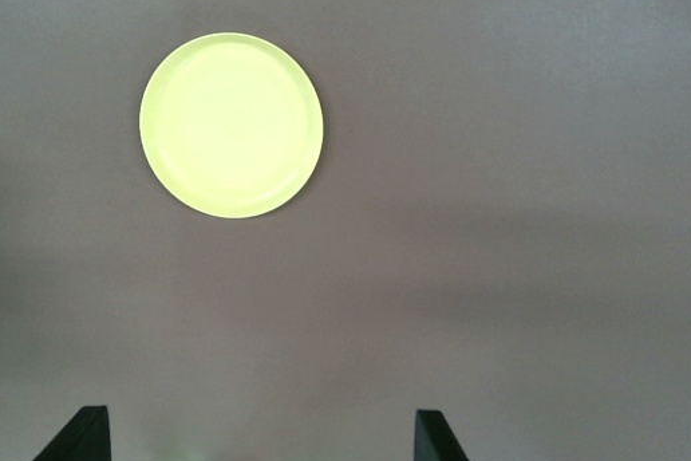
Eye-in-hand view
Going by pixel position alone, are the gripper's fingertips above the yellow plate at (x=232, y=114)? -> No.
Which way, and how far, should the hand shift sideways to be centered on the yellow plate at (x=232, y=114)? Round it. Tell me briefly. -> Looks like 2in left.
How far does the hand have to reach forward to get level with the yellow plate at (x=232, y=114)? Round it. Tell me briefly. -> The yellow plate at (x=232, y=114) is 15in ahead.
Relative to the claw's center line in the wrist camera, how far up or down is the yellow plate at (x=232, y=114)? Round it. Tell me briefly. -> Should be 5in up.
